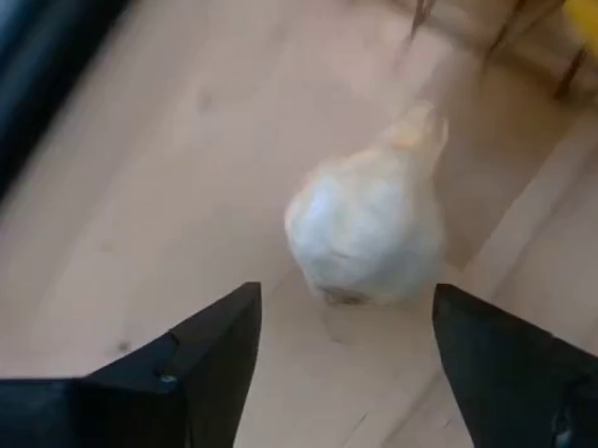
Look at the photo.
Prompt: What's the camera's distance to the spot at pixel x=79, y=288?
Response: around 0.146 m

Prompt: How far into the scene is the spot at pixel x=267, y=61, counting from the camera?
Response: around 0.136 m

Prompt: Please tell me the depth of the spot at pixel x=470, y=383 as seen from the camera.
Response: around 0.084 m

